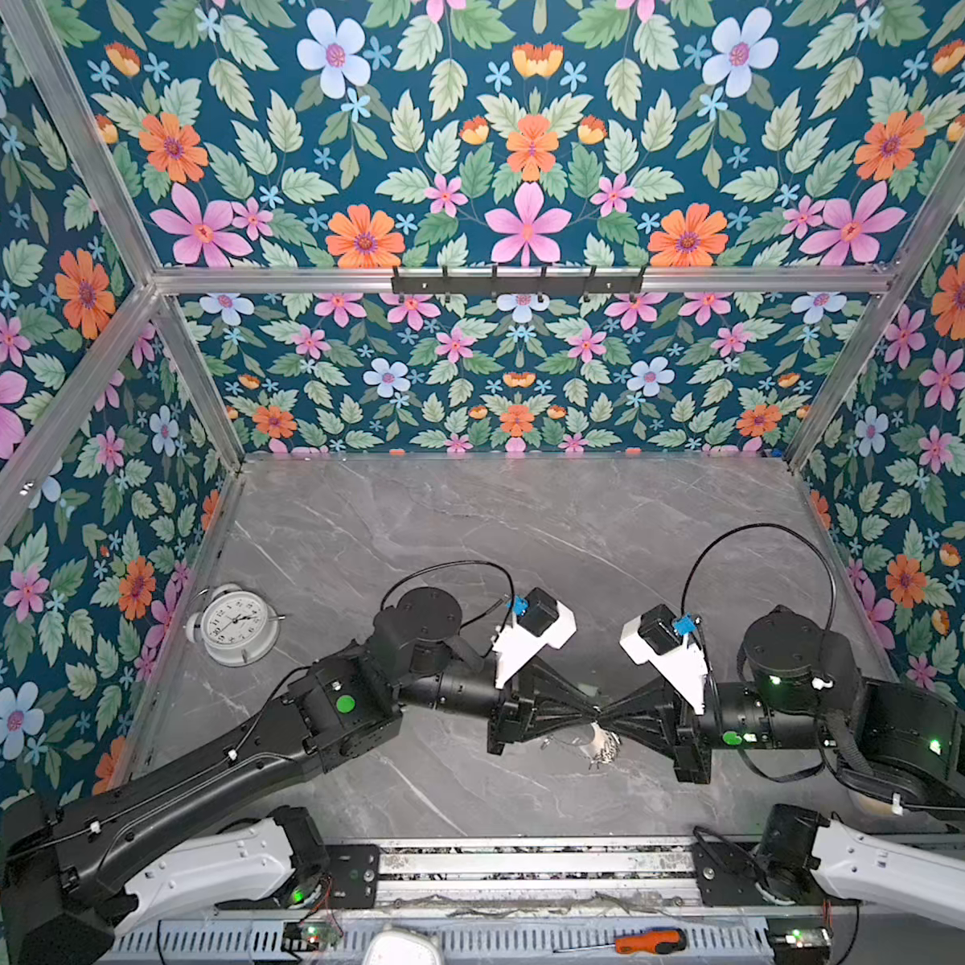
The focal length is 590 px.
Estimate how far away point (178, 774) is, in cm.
44.7
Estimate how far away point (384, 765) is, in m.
0.850
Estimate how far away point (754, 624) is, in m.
0.478
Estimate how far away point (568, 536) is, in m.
1.102
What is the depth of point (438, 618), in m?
0.500
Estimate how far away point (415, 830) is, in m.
0.798
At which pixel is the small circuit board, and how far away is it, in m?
(293, 931), 0.727 m
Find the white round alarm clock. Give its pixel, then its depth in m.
(236, 626), 0.942 m
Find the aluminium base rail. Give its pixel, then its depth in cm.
(468, 874), 76.9 cm
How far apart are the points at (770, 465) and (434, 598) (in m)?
0.975
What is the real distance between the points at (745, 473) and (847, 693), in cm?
84.5
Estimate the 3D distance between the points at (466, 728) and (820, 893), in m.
0.474
